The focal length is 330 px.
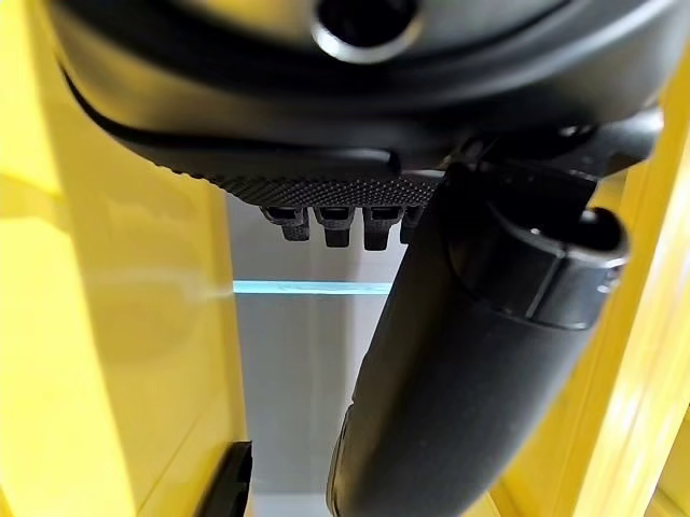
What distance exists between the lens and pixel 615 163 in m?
0.056

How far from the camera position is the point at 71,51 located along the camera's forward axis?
47 millimetres

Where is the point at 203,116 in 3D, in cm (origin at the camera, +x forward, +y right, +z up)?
(5.4, -2.6, 2.6)

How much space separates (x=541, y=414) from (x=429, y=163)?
55mm

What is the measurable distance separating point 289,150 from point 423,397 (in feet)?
0.179

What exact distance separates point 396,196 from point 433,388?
49 mm

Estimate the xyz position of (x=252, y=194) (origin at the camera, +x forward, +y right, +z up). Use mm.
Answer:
(87, -29, 21)

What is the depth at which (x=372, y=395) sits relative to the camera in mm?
74

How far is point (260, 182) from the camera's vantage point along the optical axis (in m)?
0.078

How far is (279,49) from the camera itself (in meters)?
0.045

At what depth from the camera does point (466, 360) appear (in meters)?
0.060

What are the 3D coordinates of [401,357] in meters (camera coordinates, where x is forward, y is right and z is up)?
(0.066, 0.008, -0.017)

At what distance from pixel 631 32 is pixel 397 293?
0.172 ft

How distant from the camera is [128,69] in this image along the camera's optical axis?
47 millimetres

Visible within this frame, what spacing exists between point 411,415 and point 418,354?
0.014m

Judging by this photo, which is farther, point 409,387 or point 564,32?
point 409,387

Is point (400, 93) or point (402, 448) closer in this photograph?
point (400, 93)

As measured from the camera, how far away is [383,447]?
7.2 cm

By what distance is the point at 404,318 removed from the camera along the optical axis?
66mm
